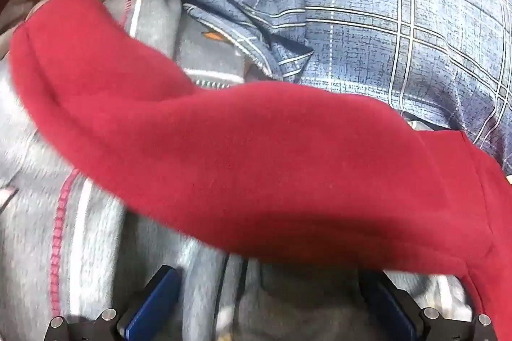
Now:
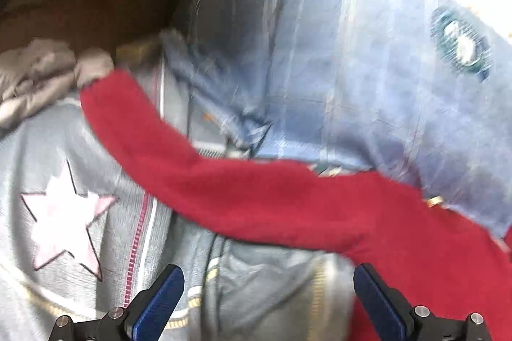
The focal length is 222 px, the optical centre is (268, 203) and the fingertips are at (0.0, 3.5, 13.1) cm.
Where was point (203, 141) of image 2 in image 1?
[203, 69]
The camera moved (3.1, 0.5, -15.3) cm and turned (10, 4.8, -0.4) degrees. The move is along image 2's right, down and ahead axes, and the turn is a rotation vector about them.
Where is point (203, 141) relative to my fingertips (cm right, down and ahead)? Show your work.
In image 1: (203, 69)
Lens distortion: too large to triangulate
Depth by eye ≈ 32.8 cm
Right of the camera ≈ -10.1 cm
Down from the camera ≈ -9.6 cm
Offset = (right, down, depth) - fingertips = (-10.1, -9.6, 32.8) - (0.0, 3.5, 13.1) = (-10.1, -13.1, 19.7) cm
Would the fingertips close on that exact spot? no
